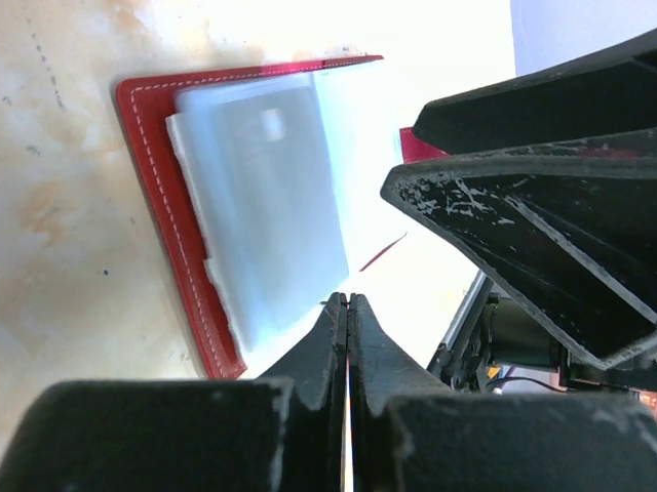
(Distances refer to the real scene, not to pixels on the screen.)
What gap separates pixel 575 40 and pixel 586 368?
40.1cm

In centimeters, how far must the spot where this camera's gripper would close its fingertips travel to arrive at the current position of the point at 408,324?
15.3

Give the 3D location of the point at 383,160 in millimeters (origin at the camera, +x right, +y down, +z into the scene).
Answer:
(29, -45, 233)

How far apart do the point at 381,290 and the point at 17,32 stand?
0.199 m

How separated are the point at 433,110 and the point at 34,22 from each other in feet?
0.380

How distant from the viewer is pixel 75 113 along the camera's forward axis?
0.118 meters

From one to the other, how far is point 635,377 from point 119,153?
0.356m

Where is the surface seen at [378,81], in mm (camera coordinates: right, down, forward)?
(26, -86, 229)

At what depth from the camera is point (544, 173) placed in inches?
3.99

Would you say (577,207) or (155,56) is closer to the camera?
(577,207)

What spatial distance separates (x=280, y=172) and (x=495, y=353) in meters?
0.301

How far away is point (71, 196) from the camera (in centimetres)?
11.8

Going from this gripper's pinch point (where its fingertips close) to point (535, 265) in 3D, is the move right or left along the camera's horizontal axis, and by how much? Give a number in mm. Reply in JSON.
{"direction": "right", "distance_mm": 53}

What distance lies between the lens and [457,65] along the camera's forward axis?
1.133ft

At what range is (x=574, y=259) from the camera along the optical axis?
0.384ft

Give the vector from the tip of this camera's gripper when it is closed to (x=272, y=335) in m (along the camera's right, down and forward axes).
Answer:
(-0.028, 0.014, 0.019)

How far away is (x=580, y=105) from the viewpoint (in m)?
0.132

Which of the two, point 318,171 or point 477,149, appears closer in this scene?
point 477,149

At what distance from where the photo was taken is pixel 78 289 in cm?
12.1

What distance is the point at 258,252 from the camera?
0.161 metres

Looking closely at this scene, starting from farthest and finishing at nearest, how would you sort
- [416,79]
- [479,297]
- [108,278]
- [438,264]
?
[479,297] → [438,264] → [416,79] → [108,278]

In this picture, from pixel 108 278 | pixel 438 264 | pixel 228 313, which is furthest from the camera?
pixel 438 264

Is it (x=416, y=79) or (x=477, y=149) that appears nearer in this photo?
(x=477, y=149)

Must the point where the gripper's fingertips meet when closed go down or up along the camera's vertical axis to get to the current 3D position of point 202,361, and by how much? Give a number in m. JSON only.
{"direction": "down", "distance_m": 0.021}

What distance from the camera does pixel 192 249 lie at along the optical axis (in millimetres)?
144

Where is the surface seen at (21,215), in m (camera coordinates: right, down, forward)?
(-0.074, -0.007, 0.109)
